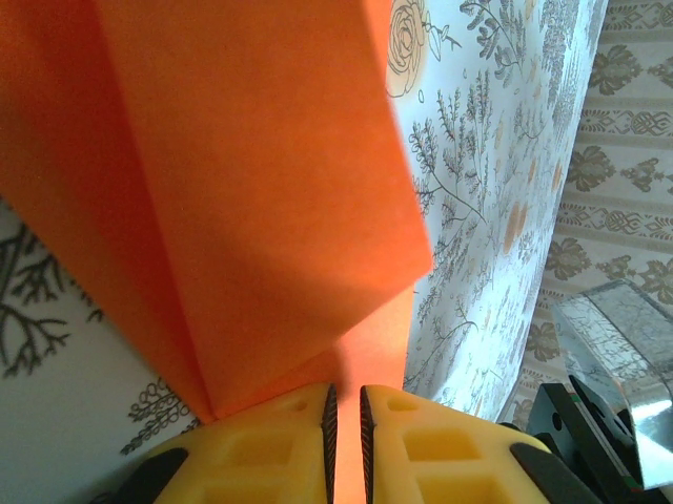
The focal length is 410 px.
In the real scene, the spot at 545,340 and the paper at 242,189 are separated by 70.7 centimetres, point to point.
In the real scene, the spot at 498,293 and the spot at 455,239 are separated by 14.9 centimetres, point to point.
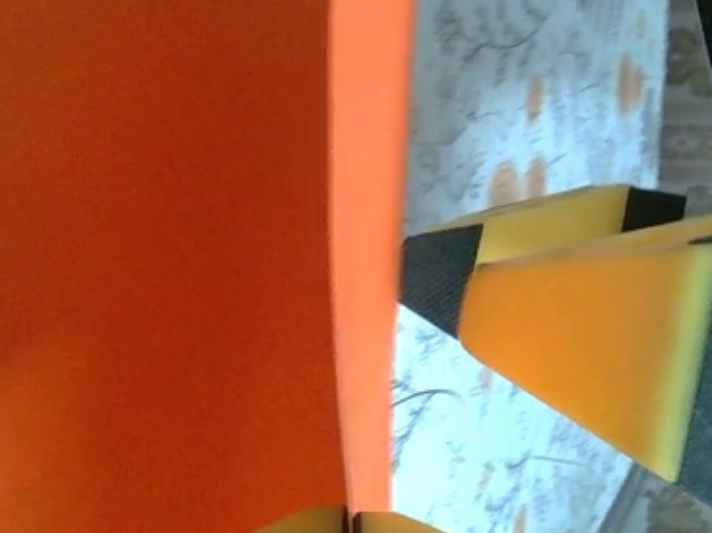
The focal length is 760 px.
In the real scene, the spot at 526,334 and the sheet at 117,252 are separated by 7.1 centimetres, point to point.
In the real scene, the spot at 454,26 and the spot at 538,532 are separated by 27.4 centimetres, point to point.
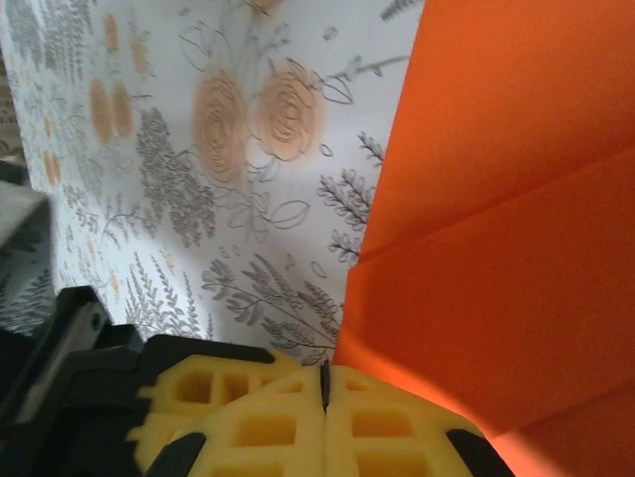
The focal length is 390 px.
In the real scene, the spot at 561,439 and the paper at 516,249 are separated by 3.8 centimetres, point to point.
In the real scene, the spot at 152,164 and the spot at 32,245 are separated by 13.5 centimetres, point to point.
